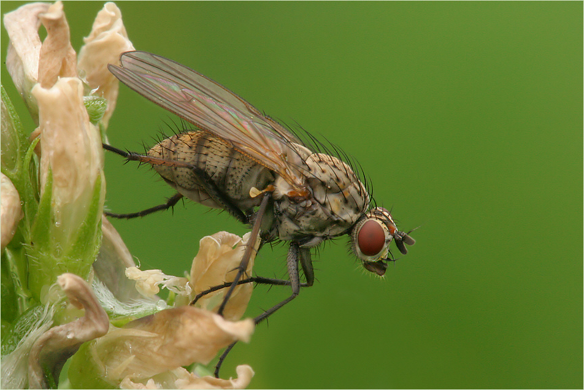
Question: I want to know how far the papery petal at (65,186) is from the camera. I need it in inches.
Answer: Its depth is about 0.8 inches.

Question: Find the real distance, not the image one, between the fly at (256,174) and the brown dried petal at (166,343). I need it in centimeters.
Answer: ~0.8 centimeters

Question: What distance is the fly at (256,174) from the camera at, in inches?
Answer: The fly at (256,174) sits about 1.1 inches away.

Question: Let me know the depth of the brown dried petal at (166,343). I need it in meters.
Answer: Depth: 0.020 meters.

